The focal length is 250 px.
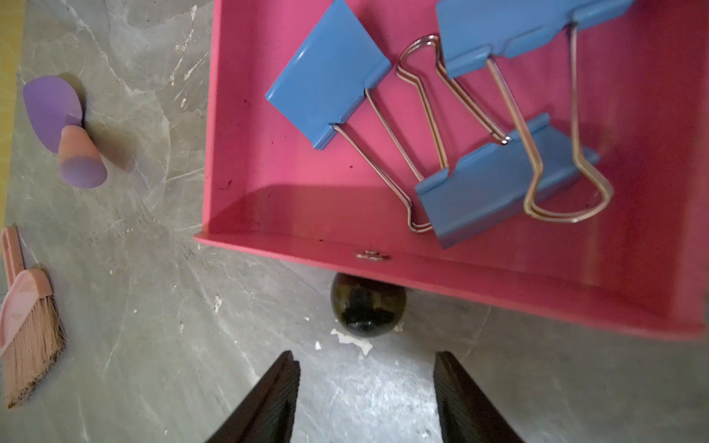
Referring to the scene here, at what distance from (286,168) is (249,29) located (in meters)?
0.068

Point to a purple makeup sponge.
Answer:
(51, 111)

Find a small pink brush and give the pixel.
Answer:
(26, 326)

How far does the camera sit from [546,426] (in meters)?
0.098

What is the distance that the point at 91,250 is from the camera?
0.798 feet

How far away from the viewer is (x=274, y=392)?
0.073 metres

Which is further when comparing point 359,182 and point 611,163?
point 359,182

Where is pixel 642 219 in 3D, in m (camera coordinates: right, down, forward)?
(0.090, -0.001, 0.080)

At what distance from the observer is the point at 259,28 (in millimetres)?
133

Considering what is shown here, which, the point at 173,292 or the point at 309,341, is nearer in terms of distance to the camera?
the point at 309,341

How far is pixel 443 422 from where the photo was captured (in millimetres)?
84

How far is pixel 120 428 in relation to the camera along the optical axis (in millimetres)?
209

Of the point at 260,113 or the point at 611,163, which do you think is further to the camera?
the point at 260,113

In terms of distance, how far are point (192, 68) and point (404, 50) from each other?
17.9 cm

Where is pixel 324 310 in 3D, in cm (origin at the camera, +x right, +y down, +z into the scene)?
(-2.1, 4.6, 13.9)

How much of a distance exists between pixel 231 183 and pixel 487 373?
0.148 m

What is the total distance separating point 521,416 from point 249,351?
0.149m

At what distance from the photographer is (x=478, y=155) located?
97 mm

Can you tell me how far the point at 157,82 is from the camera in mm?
215
